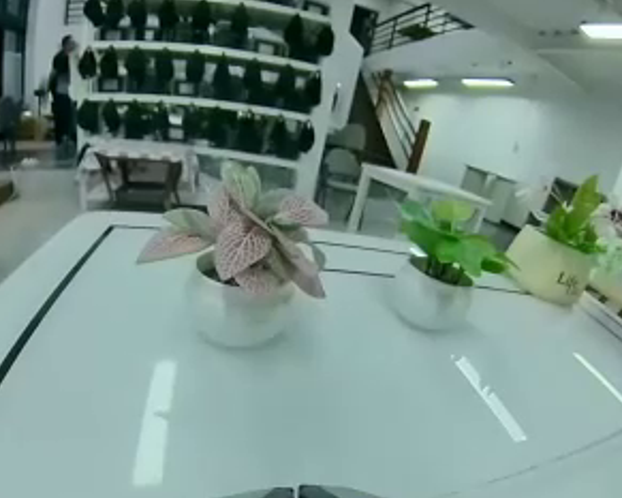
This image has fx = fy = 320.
The straight-line distance between the surface at (411,125) and the surface at (529,172) is 7.0 ft.
The range from the camera to the surface at (189,114) is 8.3 ft.
Along the camera's viewing axis, the surface at (257,75) is 8.5 ft out.
The surface at (413,35) is at a depth of 18.4 ft.
The distance from the camera to the surface at (411,125) is 18.6 ft.
Between the surface at (383,105) and the surface at (529,172), the more distant from the lens is the surface at (383,105).
The distance from the surface at (189,114) to the surface at (97,411) is 9.3 ft.
